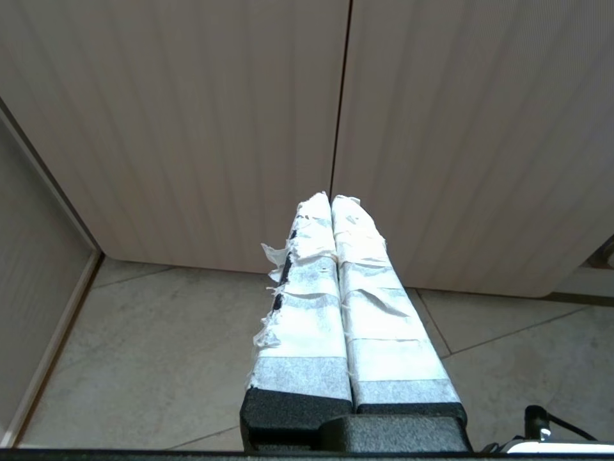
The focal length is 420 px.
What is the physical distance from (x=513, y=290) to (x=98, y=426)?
774 mm

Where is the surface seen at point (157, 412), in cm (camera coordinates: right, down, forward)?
(-25.8, 31.2, 70.2)

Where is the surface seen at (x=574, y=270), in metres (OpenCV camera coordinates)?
(0.489, 0.074, 0.773)

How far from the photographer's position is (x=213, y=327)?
80.1 cm

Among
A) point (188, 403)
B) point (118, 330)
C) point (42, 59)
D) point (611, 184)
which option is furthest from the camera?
point (118, 330)

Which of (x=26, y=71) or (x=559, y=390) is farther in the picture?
(x=559, y=390)

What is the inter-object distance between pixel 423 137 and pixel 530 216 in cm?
22.8

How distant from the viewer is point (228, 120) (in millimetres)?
513

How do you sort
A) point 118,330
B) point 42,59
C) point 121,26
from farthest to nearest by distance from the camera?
1. point 118,330
2. point 42,59
3. point 121,26

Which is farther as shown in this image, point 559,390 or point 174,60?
point 559,390

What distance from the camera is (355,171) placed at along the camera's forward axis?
1.869ft

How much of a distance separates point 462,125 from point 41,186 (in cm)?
64.6

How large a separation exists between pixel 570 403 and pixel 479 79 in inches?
24.26

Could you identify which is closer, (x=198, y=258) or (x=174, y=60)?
(x=174, y=60)

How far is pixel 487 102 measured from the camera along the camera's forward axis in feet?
1.523

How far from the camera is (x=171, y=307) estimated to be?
32.42 inches

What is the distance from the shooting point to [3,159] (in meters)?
0.588

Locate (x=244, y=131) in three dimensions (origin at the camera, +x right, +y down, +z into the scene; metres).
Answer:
(-0.079, -0.123, 0.525)

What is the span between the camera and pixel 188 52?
0.443 metres

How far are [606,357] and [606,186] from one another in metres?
0.416

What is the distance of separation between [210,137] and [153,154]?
0.307 feet

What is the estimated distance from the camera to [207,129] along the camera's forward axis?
0.527 meters

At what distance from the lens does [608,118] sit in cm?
46.9
